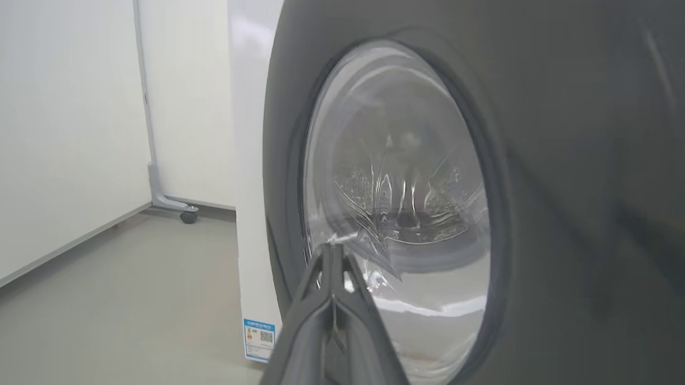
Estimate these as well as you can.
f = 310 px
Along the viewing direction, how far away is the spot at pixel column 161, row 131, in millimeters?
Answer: I'd say 1103mm.
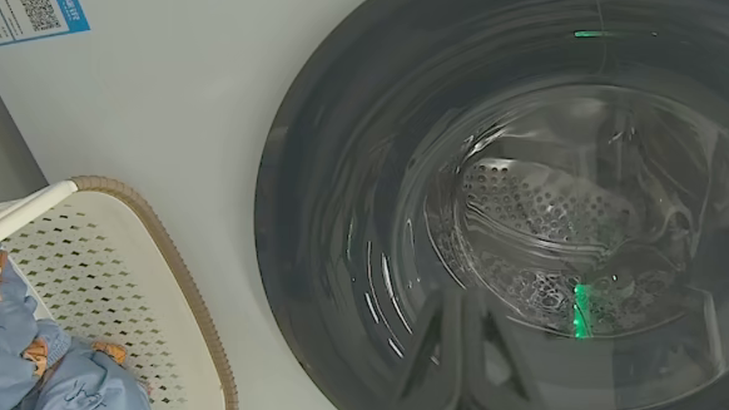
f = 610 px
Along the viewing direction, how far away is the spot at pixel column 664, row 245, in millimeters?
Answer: I'd say 467mm.
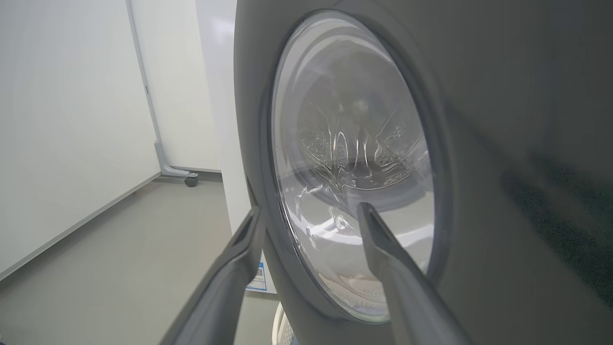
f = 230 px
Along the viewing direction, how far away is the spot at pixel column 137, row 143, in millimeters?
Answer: I'd say 1012mm.
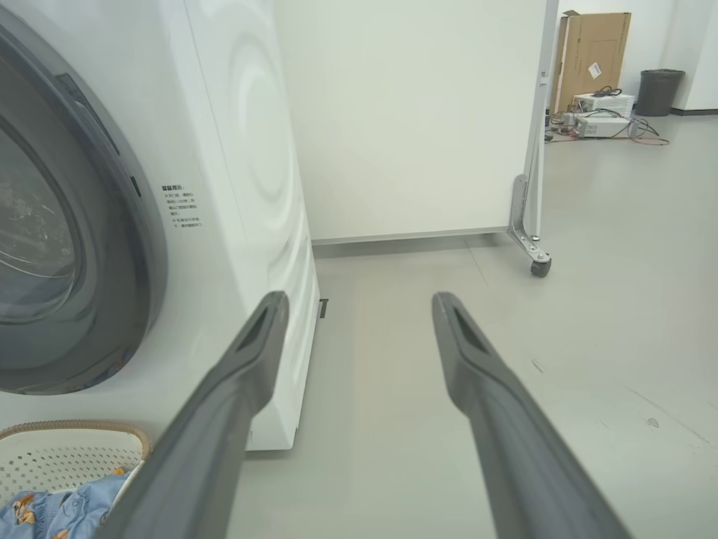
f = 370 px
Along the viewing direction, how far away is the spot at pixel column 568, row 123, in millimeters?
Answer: I'd say 2258mm.
